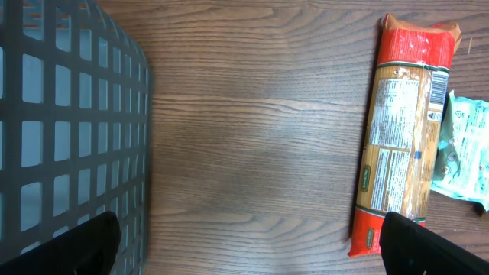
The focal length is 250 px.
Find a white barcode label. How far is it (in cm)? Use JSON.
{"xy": [440, 76], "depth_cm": 28.7}
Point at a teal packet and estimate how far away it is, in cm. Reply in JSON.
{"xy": [461, 173], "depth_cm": 29.1}
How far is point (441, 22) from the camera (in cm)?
31.6
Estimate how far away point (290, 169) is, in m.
0.339
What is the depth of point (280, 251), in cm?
34.5
